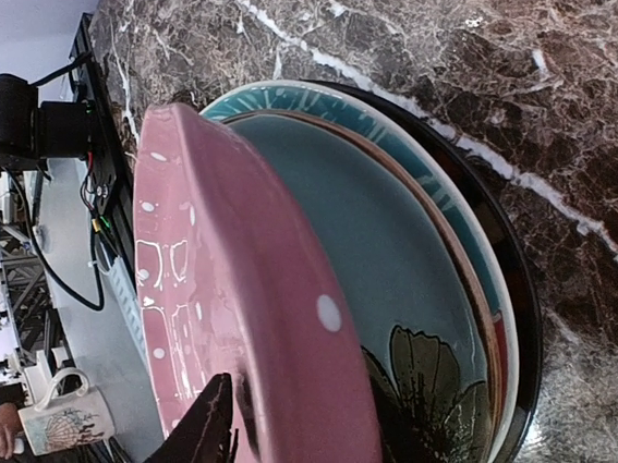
offset from gripper axis to the pink scalloped plate at pixel (242, 300) ... left by 1.0 cm, up by 4.2 cm
